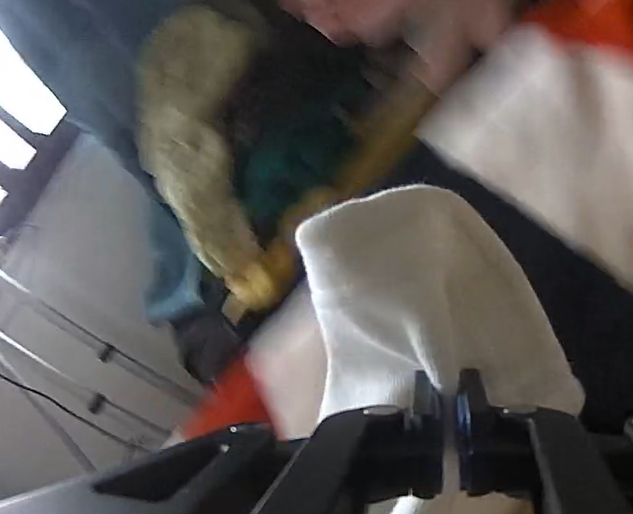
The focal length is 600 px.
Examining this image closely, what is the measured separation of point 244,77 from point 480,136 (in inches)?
33.01

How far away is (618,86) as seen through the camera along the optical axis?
1.158 ft

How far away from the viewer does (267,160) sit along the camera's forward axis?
110.0 centimetres

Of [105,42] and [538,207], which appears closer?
[538,207]

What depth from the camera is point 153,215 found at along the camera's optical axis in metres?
1.488

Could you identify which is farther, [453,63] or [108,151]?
[108,151]

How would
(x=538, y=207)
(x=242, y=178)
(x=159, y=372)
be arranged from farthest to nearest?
(x=159, y=372)
(x=242, y=178)
(x=538, y=207)

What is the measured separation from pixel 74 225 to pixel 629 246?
1.468m

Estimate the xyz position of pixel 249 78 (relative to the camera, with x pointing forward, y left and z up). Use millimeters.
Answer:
(1177, 144, 355)

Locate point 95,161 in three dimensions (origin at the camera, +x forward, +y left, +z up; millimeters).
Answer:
(1482, 583, 240)

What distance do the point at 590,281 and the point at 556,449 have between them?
0.246m

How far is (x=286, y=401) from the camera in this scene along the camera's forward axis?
420 millimetres

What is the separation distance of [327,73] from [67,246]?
859mm

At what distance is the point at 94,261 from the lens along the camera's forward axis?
1.537 m

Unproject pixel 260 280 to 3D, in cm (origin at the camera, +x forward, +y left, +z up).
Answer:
(111.3, 10.4, -4.2)

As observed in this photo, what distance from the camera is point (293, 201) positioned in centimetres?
107.5

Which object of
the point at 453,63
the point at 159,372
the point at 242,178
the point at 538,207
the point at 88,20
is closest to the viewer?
the point at 538,207

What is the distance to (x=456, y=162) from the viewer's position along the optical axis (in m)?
0.436

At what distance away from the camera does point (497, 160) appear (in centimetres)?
40.2

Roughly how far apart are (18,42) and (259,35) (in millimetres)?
651

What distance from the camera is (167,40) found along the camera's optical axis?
136.1 cm

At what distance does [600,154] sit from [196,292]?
3.551ft

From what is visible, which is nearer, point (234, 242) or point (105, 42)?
point (234, 242)
